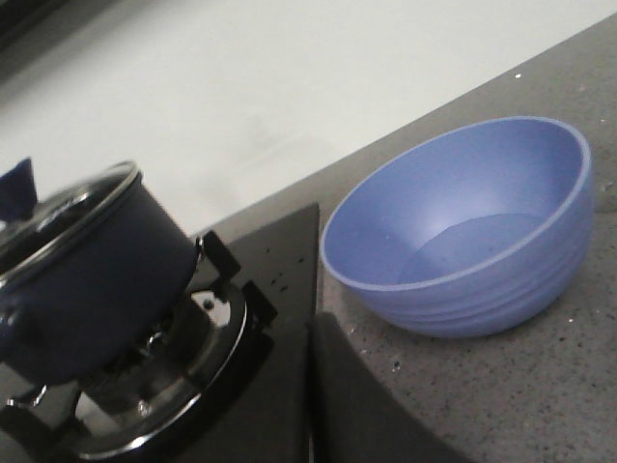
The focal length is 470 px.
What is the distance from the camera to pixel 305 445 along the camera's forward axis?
0.224 feet

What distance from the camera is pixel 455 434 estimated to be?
22.6cm

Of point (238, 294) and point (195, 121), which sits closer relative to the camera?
point (238, 294)

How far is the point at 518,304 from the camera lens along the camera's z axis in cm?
21.0

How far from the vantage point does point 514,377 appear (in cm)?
23.2

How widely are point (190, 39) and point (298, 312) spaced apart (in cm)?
34.1

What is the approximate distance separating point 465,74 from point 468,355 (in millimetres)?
380

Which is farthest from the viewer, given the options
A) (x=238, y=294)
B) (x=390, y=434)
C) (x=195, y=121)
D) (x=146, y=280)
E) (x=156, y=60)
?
(x=195, y=121)

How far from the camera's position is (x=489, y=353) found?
25.1cm

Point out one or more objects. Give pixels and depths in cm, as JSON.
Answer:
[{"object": "speckled counter", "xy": [541, 387], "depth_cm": 22.2}, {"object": "light blue bowl", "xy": [463, 226], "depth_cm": 32.3}]

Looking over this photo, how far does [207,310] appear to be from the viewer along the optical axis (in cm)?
42.3

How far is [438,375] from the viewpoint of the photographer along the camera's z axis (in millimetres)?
257

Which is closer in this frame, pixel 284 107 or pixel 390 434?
pixel 390 434

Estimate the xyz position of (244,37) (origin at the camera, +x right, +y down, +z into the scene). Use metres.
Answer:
(-0.070, -0.214, 0.520)

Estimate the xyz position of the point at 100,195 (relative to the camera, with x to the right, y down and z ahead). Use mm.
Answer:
(-136, -24, 314)

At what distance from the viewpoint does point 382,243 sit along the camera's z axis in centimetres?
32.0

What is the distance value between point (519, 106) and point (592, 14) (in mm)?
159

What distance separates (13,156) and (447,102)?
21.28 inches
